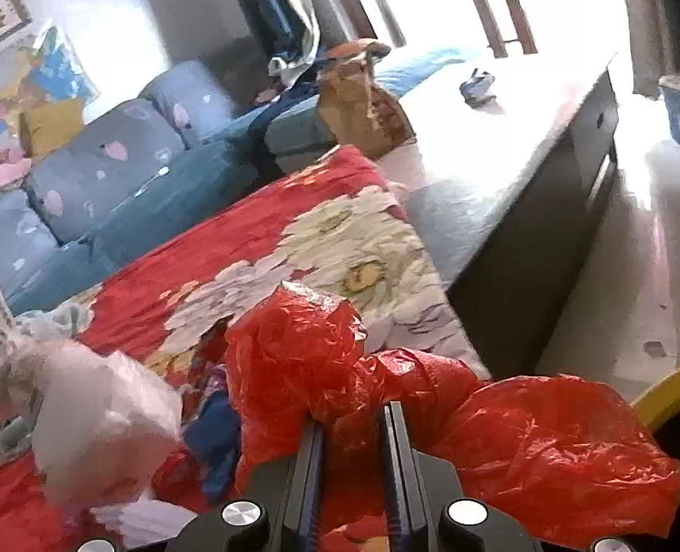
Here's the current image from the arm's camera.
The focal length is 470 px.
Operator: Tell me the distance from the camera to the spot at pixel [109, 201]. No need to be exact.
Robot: Close to 96 in.
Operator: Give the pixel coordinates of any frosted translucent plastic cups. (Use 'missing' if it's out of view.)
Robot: missing
